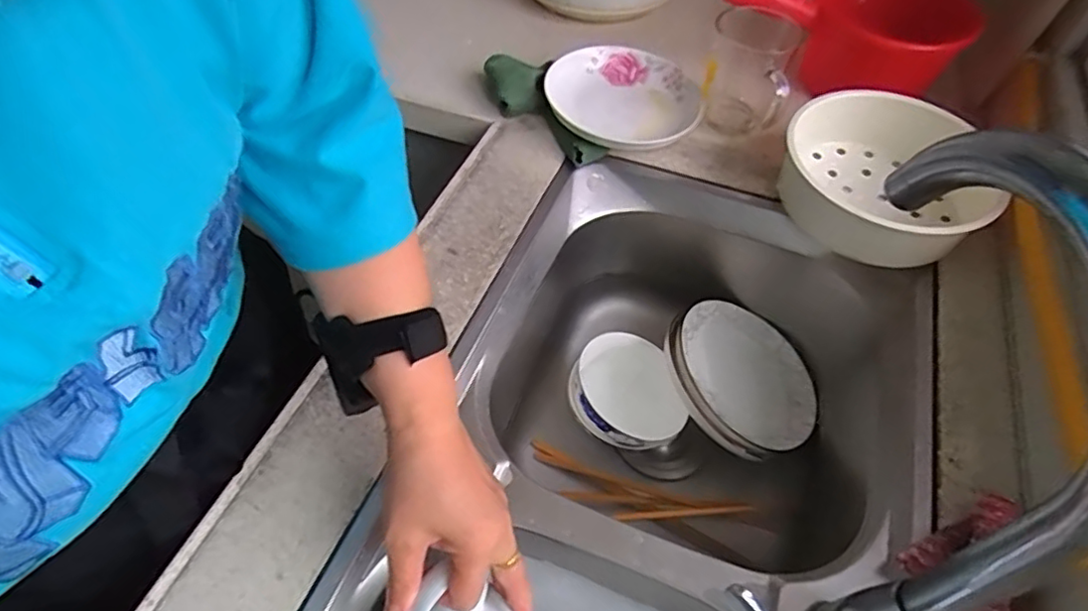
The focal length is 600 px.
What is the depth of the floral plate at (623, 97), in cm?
67.5
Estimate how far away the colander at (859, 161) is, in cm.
58.2
